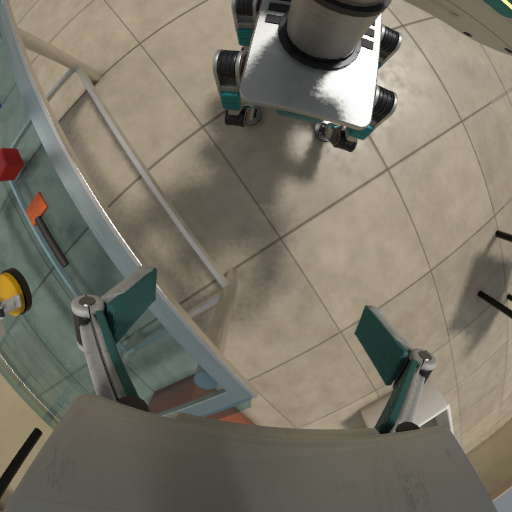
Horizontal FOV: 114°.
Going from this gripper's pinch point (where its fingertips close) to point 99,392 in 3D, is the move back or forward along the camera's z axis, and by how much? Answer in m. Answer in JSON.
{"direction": "back", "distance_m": 0.103}

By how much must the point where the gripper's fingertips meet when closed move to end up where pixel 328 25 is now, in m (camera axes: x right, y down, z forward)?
(0.119, -0.420, 0.129)

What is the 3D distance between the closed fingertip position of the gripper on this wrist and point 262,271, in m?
1.007

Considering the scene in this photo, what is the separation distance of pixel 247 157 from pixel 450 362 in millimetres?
1875

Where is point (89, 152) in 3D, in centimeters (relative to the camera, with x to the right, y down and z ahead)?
(-82.2, -51.1, 101.6)

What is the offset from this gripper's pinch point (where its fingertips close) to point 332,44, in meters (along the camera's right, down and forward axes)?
(0.142, -0.434, 0.189)

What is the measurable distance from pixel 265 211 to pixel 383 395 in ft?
4.726

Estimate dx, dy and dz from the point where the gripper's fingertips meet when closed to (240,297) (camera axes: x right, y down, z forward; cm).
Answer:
(-7.7, 16.5, 104.4)

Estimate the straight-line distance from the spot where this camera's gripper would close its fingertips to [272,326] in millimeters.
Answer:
1137

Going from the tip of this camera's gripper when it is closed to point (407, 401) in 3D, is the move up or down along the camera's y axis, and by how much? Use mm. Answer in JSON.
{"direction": "down", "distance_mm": 25}

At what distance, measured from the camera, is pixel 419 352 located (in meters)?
0.112

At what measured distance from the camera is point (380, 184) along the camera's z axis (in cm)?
105.2

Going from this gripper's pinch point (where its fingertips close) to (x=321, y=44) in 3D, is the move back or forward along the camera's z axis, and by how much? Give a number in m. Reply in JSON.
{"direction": "forward", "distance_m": 0.198}

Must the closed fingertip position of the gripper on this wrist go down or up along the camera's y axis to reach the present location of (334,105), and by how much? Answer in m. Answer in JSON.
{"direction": "up", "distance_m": 0.360}

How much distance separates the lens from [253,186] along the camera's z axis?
3.506 ft

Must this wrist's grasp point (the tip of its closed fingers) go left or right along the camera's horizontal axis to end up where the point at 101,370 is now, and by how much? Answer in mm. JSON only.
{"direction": "left", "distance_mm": 59}

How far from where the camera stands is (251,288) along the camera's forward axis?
1.200 metres

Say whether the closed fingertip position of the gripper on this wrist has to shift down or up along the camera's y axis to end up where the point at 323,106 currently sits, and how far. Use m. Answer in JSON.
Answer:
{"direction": "up", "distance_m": 0.356}

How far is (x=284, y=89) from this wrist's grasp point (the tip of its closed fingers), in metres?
0.495

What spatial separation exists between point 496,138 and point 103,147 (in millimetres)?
2168
